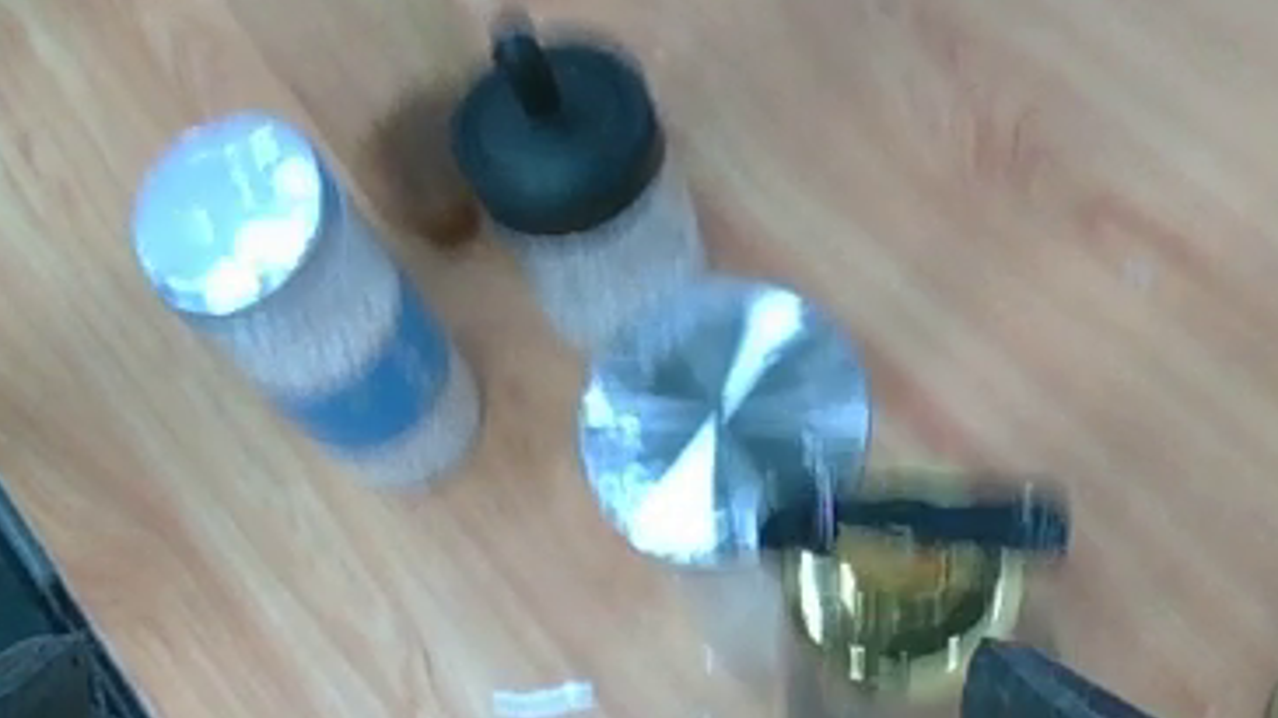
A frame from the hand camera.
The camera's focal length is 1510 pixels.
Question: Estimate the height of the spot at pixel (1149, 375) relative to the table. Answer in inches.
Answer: 0

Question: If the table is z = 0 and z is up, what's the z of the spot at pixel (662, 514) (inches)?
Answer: 6

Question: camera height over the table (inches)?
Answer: 19

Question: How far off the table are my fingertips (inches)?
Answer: 13

